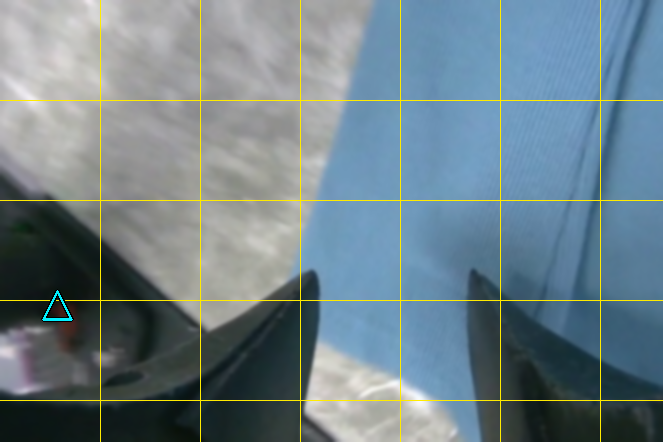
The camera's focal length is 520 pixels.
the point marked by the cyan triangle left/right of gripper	left
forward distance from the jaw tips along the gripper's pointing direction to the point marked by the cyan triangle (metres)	0.076
